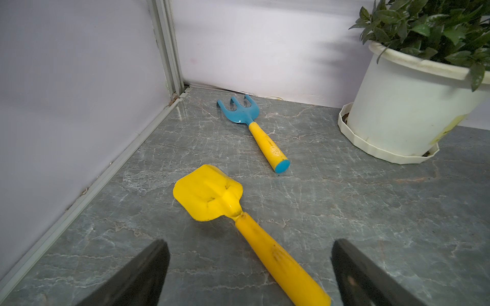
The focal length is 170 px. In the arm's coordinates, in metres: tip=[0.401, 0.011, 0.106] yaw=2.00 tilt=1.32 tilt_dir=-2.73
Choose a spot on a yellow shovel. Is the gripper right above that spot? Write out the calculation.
Yellow shovel: pixel (208, 193)
Spot straight below the gripper: (241, 292)
Gap right in the image ≈ -0.041 m
Gap up in the image ≈ 0.080 m
Image right, in the arm's axes = (cos(yaw), sin(yaw)) = (cos(2.00), sin(2.00)) = (-0.416, 0.909)
Image up, in the arm's axes = (-sin(yaw), cos(yaw)) = (-0.909, -0.416)
Move = gap right · image right + gap up · image up = -0.041 · (-0.416, 0.909) + 0.080 · (-0.909, -0.416) = (-0.056, -0.071) m
New position = tip + move = (0.401, 0.011) + (-0.056, -0.071) = (0.345, -0.060) m
Length of the move = √((-0.056)² + (-0.071)²) = 0.090 m
Lined up (within 0.02 m)? 0.090 ≥ 0.02, so no
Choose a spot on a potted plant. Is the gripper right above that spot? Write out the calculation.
Potted plant: pixel (426, 82)
Spot straight below the gripper: (241, 292)
Gap right in the image ≈ 0.214 m
Gap up in the image ≈ 0.167 m
Image right, in the arm's axes = (cos(yaw), sin(yaw)) = (cos(2.00), sin(2.00)) = (-0.416, 0.909)
Image up, in the arm's axes = (-sin(yaw), cos(yaw)) = (-0.909, -0.416)
Move = gap right · image right + gap up · image up = 0.214 · (-0.416, 0.909) + 0.167 · (-0.909, -0.416) = (-0.241, 0.125) m
New position = tip + move = (0.401, 0.011) + (-0.241, 0.125) = (0.160, 0.136) m
Length of the move = √((-0.241)² + 0.125²) = 0.271 m
Lined up (within 0.02 m)? 0.271 ≥ 0.02, so no
